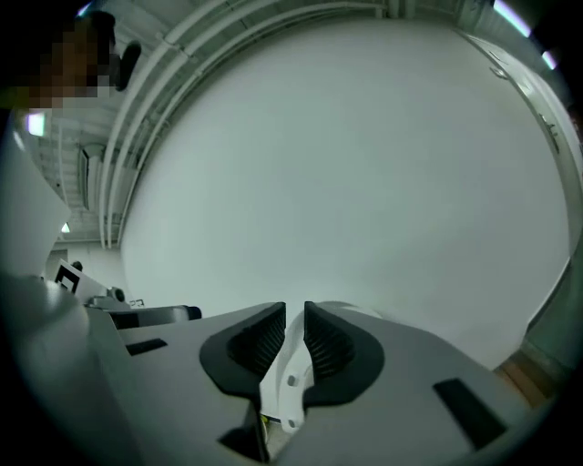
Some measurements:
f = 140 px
pixel (354, 190) or pixel (241, 258) in front: pixel (354, 190)
estimated 3D distance, pixel (354, 190) to pixel (413, 178): 0.175 metres
3D dist pixel (390, 229) to pixel (241, 258): 0.480 metres
pixel (368, 292) to pixel (192, 167) dist: 0.961 metres
